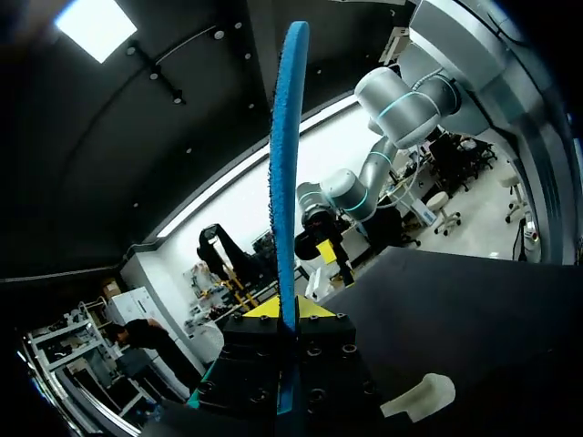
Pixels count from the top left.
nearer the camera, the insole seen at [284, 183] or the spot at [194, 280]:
The insole seen at [284, 183]
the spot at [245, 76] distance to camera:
2.12 m
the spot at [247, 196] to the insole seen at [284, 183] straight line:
3.32 m
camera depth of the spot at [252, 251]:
3.16 m
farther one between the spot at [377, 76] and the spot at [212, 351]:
The spot at [212, 351]
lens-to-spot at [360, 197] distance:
0.54 m
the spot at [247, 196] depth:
3.27 m
